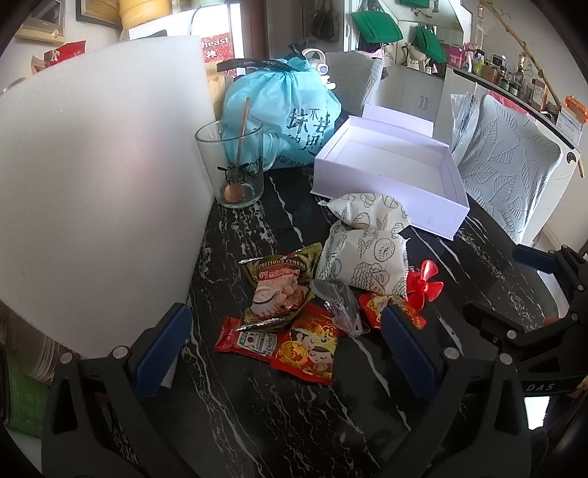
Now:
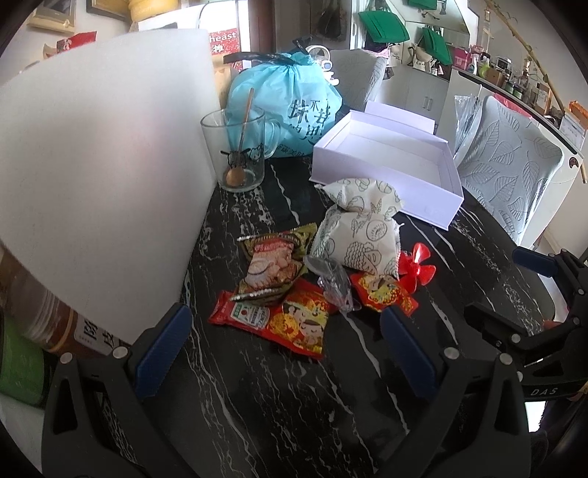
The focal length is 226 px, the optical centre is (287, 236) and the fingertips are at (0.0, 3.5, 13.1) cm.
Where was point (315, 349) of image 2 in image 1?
[325, 375]
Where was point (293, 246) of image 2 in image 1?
[299, 271]
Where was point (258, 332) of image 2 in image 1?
[266, 359]
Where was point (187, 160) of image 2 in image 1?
[183, 177]
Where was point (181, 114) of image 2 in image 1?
[175, 126]
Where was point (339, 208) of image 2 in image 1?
[343, 224]
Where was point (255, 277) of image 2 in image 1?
[261, 306]
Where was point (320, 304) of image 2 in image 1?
[328, 329]
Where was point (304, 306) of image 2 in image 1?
[312, 332]
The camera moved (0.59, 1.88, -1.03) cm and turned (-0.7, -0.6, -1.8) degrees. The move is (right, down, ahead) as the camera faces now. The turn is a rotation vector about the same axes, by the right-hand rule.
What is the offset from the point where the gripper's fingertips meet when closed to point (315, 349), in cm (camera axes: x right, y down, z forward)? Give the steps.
Same point in image 1: (325, 375)
Lens distortion: too large to triangulate
Depth by eye ≈ 16.6 cm
Right of the camera ≈ 2.3 cm
Down from the camera ≈ 9.2 cm
Offset = (right, down, depth) - fingertips = (2.3, 9.2, 16.6) - (0.0, 3.5, 13.1) = (2.3, 5.7, 3.5) cm
Between the fingers? no
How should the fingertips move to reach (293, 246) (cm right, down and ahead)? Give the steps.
Same point in image 1: (299, 271)
Lens distortion: small
With the camera's turn undone = (299, 271) rotated by (0.7, 0.6, 1.8) degrees = (300, 269)
Parallax in y = 269 - 246 = 23 px
Pixels from centre = 269 - 236 = 33 px
Depth = (focal length · move down - pixels from centre · move ahead) / parallax = (226 · 1.88 - 33 · (-1.03)) / 23 = (424.88 - (-33.99)) / 23 = 458.87 / 23 = 20.0 cm
Right of the camera = (x - centre x) · depth / focal length = (293 - 287) · 20.0 / 226 = 0.5 cm
Down from the camera = (y - centre y) · depth / focal length = (246 - 236) · 20.0 / 226 = 0.9 cm
Offset = (right, down, depth) - fingertips = (0.5, 0.9, 20.0) - (0.0, 3.5, 13.1) = (0.5, -2.6, 6.9) cm
Between the fingers? no
